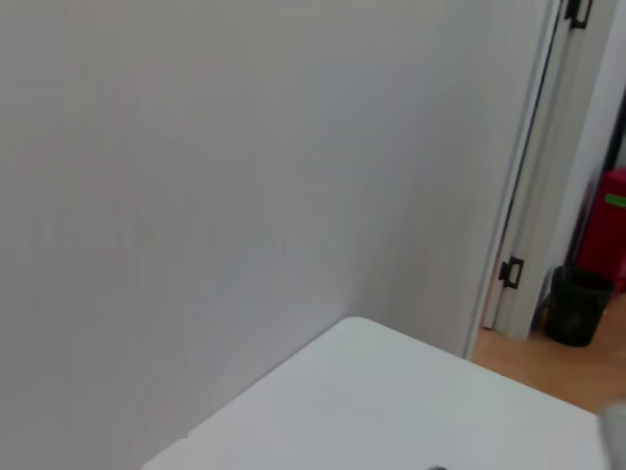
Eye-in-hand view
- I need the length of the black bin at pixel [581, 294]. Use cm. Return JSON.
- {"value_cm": 30.0}
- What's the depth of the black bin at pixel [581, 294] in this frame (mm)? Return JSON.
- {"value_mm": 2205}
